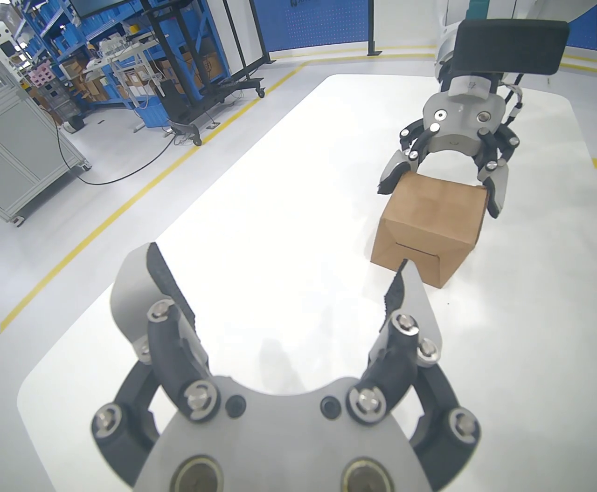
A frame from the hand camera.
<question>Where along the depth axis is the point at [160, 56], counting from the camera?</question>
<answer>Maybe 212 cm.</answer>
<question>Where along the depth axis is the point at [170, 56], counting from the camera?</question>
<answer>Maybe 186 cm.</answer>
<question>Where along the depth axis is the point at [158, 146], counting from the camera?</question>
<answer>Maybe 224 cm.</answer>
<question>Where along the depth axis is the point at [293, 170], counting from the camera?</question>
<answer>Maybe 42 cm.</answer>
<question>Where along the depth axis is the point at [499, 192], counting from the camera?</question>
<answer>Maybe 20 cm.</answer>
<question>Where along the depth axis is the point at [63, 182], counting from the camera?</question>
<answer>Maybe 234 cm.</answer>
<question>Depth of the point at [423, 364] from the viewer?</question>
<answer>About 8 cm.</answer>
